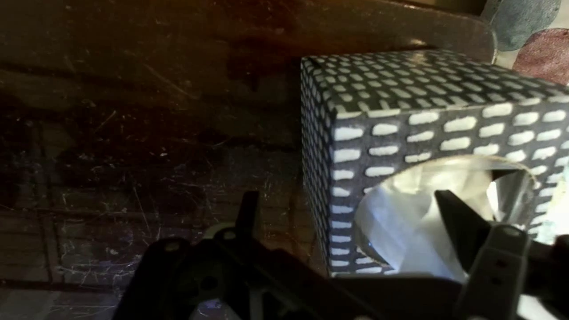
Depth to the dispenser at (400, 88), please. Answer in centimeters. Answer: 15.3 centimeters
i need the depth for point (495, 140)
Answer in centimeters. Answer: 14.2 centimeters
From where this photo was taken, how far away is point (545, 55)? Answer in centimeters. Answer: 71.6 centimeters
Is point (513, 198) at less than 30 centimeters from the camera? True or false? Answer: true
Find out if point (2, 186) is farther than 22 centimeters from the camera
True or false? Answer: true
